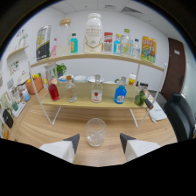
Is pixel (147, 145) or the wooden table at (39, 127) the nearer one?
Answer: pixel (147, 145)
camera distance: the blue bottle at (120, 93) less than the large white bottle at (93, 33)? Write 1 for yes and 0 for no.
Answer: 0
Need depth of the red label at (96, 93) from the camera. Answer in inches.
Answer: 9.9in
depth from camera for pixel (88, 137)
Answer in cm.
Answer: 23.8cm
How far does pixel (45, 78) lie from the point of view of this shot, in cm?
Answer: 62.4cm
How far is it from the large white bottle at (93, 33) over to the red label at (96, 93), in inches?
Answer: 7.3in
